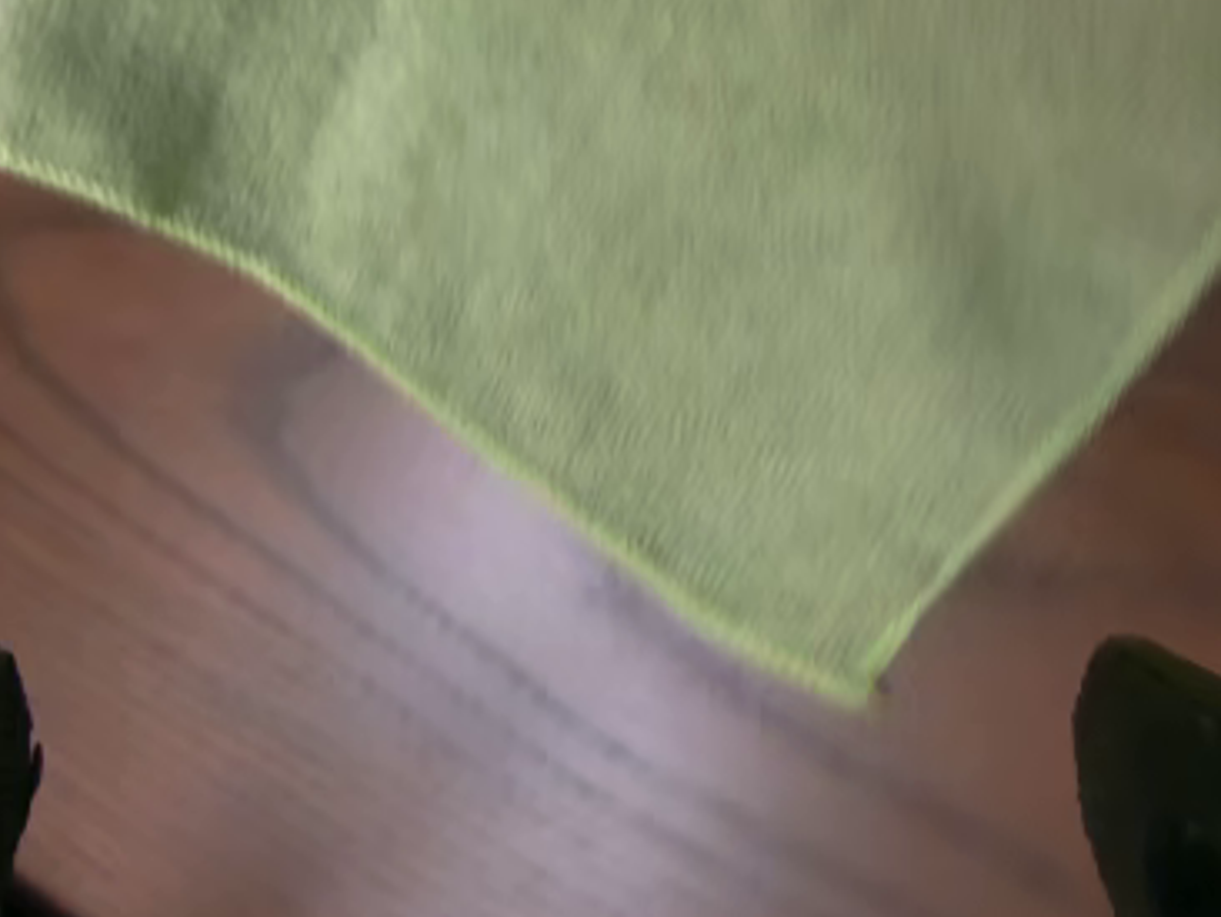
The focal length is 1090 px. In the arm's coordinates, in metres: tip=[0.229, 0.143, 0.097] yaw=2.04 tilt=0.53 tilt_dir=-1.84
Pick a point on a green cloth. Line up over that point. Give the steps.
Green cloth: at (742, 78)
Spot straight below the gripper: (783, 480)
Offset right in the picture ≈ -0.009 m
Offset up in the picture ≈ 0.071 m
Picture right, in the arm's axes = (cos(yaw), sin(yaw)) = (cos(2.04), sin(2.04)) = (-0.452, 0.892)
Picture up, in the arm's axes = (-sin(yaw), cos(yaw)) = (-0.892, -0.452)
Move = offset right × picture right + offset up × picture up = -0.009 × (-0.452, 0.892) + 0.071 × (-0.892, -0.452) = (-0.059, -0.040) m
Target = tip + move = (0.229, 0.143) + (-0.059, -0.040) = (0.170, 0.103) m
Distance to move = √((-0.059)² + (-0.040)²) = 0.071 m
Lined up before the move (within 0.02 m)? 0.071 ≥ 0.02, so no
